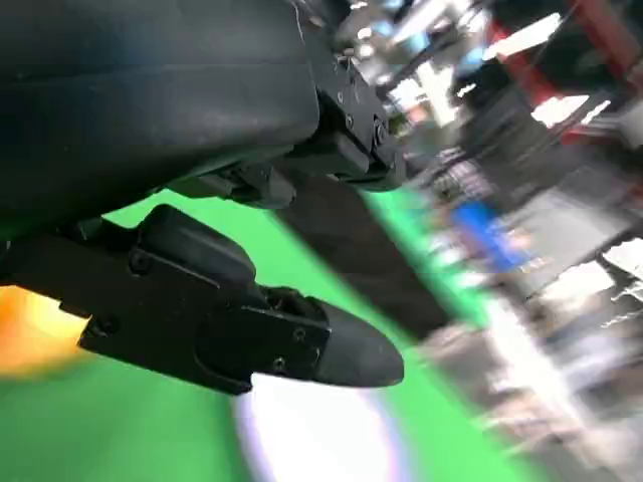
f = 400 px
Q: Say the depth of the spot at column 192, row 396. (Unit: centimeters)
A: 26.7
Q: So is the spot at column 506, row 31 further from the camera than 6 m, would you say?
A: no
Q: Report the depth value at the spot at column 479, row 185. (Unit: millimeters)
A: 2364
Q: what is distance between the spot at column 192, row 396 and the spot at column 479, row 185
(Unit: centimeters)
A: 236.9
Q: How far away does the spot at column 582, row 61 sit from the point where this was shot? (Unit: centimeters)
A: 376.6
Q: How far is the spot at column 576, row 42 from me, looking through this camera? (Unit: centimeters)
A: 373.7
